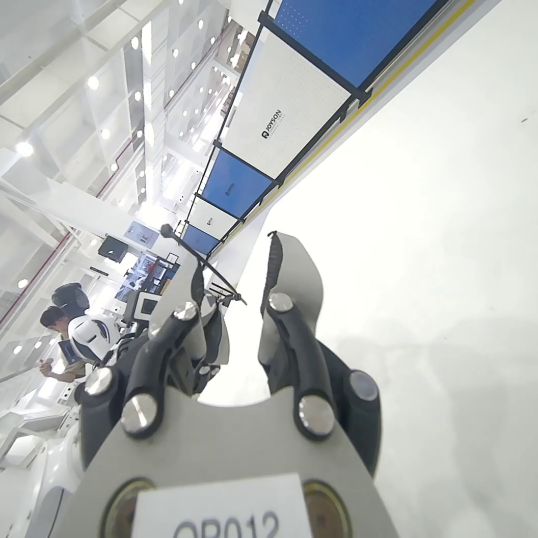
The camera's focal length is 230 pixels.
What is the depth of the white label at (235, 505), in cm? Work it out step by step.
Actual span ≈ 3.4 cm
Endpoints: (136, 505), (305, 505)
Span in pixels = 305 − 136 = 169 px
Depth = focal length × actual span ÷ span in pixels = 230 × 3.4 ÷ 169 = 4.6 cm
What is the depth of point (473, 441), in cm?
12.3
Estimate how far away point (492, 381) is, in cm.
12.8
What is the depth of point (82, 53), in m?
4.16
